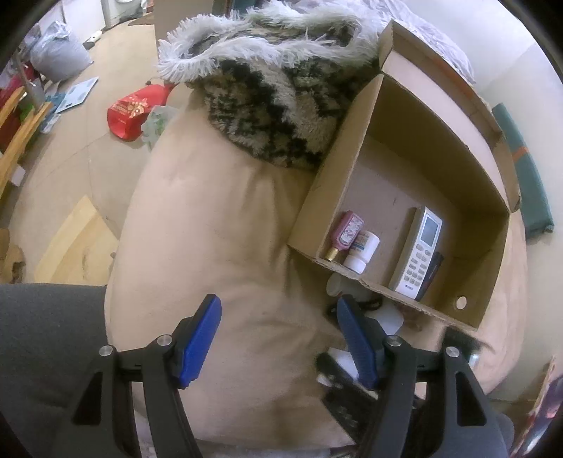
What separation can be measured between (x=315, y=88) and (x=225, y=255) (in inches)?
7.81

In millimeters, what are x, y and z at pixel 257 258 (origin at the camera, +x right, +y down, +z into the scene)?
(-22, 19, 216)

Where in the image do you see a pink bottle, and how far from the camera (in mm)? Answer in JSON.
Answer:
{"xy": [347, 233], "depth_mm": 232}

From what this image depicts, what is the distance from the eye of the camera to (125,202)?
602 mm

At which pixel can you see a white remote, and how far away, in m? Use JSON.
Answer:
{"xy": [419, 254], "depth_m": 0.242}

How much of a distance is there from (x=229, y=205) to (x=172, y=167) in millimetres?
85

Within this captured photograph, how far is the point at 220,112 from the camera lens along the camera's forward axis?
0.22 meters

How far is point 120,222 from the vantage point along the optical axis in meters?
0.58

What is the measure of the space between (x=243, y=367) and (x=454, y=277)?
1.095 ft

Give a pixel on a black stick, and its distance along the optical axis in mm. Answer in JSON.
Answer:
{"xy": [435, 268], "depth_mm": 259}

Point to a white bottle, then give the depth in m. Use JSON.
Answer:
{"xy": [364, 252], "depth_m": 0.225}

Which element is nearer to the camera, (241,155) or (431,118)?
(431,118)

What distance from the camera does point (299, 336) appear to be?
0.21 meters

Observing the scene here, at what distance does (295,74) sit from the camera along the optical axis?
0.18 metres

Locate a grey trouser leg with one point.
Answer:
(49, 335)

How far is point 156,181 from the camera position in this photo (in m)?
0.21

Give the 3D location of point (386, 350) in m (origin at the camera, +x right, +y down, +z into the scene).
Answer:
(0.041, 0.043, 0.069)

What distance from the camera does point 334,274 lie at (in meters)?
0.23

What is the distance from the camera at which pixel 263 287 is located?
21.1 centimetres

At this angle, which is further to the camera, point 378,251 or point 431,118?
point 378,251

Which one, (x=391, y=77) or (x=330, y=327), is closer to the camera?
(x=391, y=77)

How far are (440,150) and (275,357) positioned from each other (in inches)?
11.66

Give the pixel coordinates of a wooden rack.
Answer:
(18, 141)
